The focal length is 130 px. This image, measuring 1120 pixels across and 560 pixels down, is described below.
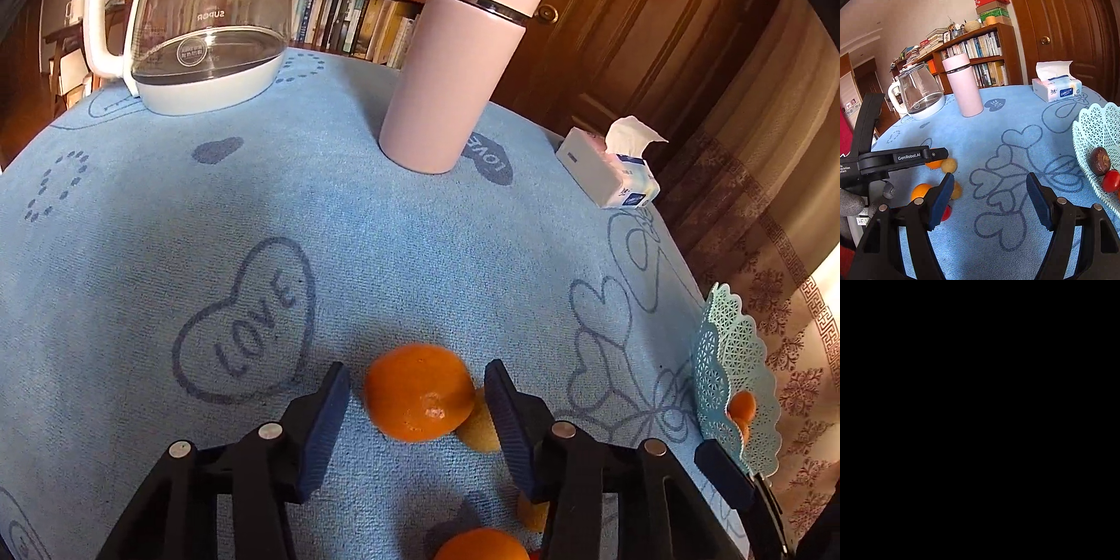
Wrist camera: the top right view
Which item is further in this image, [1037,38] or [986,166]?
[1037,38]

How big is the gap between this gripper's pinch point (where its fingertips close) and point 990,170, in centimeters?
6.7

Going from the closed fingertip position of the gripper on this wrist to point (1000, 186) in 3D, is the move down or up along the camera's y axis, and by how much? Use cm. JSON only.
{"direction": "down", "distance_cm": 2.5}

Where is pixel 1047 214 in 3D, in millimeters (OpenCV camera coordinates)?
(40, 45, 63)

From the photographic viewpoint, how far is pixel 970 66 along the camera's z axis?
0.286m

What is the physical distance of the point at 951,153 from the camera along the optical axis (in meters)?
0.249

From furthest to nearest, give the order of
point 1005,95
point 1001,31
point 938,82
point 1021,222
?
point 938,82
point 1001,31
point 1005,95
point 1021,222

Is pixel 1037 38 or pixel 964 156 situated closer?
pixel 964 156

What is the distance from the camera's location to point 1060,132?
0.208 m

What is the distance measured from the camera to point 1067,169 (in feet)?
0.500

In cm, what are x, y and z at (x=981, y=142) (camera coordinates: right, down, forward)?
(0.3, 0.4, 24.9)

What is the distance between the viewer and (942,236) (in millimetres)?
129

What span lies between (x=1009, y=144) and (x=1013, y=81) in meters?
0.908

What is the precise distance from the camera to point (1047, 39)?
0.693m

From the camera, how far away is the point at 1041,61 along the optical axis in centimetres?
85.1

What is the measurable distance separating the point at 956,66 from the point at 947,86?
128.3 centimetres

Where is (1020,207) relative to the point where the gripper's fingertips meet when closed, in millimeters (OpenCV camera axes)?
(37, 42, 9)

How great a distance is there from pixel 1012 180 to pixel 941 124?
0.255 meters

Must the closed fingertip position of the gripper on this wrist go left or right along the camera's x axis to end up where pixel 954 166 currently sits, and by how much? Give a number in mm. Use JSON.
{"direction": "left", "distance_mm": 51}

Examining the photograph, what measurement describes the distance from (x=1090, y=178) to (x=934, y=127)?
35.0 cm

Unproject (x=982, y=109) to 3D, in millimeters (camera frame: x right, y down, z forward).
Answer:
(6, -84, 353)

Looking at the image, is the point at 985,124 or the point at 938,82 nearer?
the point at 985,124

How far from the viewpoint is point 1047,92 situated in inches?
11.24

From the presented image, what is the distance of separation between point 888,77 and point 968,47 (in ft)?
11.055

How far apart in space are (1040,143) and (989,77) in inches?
40.50

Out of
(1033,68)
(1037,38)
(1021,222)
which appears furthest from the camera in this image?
(1033,68)

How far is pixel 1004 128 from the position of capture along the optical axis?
0.862 ft
